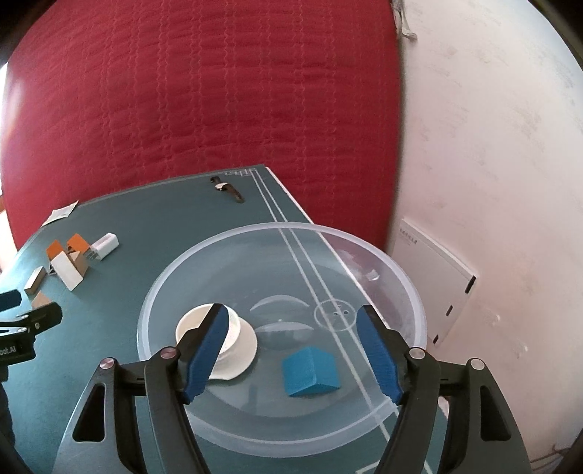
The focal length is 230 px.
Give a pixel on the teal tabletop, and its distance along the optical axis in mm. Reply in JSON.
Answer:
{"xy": [151, 233], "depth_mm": 319}

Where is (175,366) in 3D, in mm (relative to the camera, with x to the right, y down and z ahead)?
(-41, 45, 63)

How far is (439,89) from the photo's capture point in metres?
0.502

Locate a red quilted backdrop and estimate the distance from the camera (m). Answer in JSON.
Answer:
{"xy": [202, 93], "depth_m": 0.511}

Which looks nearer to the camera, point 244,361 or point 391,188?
point 244,361

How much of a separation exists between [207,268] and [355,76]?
0.723 m

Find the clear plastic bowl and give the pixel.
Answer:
(409, 292)

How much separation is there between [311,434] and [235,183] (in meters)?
0.501

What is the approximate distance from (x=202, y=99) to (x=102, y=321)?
1.950ft

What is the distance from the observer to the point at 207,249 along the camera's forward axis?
0.746ft

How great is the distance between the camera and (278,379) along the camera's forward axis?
0.462 feet

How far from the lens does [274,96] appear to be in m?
0.569

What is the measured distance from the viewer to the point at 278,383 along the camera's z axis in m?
0.138

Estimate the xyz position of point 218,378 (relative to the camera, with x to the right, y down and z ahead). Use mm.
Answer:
(-52, 98, 131)

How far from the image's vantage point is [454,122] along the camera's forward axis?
49.3 centimetres

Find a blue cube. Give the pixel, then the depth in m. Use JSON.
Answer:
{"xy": [311, 371], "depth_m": 0.128}

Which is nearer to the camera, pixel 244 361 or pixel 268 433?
pixel 268 433

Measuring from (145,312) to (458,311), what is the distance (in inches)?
32.19

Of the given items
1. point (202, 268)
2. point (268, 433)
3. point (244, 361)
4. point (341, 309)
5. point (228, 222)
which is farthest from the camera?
point (228, 222)

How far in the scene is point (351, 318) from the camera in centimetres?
18.7

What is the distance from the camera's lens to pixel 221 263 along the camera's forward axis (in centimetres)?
23.5

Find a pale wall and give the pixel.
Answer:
[493,144]
